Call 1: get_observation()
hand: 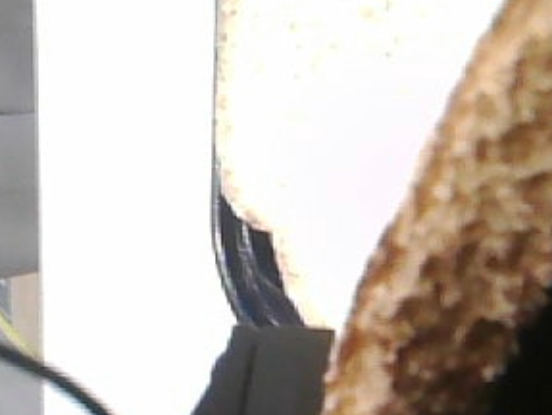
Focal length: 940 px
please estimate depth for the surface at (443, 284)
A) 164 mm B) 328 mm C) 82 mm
C
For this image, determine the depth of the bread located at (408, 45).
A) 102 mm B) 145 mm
B
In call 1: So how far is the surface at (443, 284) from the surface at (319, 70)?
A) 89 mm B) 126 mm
A
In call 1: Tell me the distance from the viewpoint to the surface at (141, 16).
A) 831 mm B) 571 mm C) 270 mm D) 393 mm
D
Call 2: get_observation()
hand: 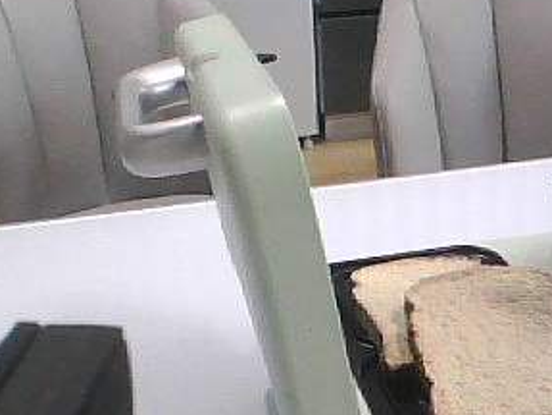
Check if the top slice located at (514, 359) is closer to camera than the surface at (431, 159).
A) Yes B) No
A
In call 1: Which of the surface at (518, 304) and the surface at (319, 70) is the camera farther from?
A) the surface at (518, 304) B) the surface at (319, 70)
B
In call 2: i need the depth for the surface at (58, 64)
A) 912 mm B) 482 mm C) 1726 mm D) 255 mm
C
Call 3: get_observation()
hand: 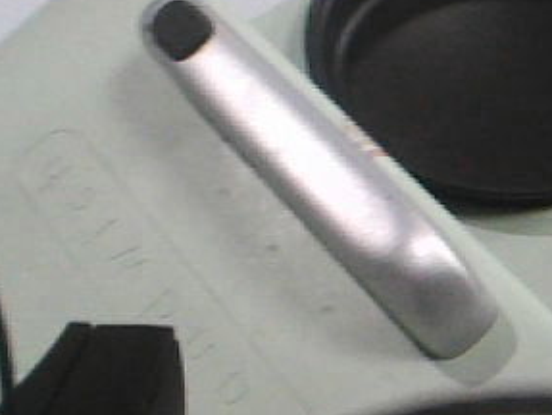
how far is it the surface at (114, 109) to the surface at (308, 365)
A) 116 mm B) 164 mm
A
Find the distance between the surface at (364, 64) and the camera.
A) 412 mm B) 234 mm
A
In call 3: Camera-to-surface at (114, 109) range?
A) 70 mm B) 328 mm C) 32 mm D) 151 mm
B
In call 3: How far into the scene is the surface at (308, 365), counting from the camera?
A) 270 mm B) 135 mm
A
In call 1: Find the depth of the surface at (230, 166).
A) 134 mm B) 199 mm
B
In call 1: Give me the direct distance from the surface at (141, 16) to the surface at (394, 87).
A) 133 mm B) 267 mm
B
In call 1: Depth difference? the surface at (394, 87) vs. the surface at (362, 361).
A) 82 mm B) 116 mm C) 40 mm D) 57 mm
D
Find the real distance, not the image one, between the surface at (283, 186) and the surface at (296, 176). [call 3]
5 mm
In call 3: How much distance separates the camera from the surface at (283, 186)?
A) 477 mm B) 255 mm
B
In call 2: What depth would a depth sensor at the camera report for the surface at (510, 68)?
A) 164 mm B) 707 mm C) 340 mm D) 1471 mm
D
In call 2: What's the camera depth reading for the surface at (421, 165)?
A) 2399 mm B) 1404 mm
B
